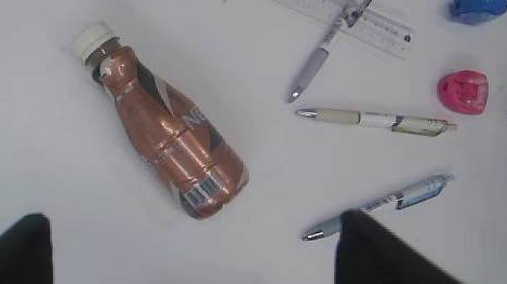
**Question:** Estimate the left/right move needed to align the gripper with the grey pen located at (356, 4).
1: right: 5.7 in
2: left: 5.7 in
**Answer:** 1

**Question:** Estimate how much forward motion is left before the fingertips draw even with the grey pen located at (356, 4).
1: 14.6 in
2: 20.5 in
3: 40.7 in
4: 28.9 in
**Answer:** 1

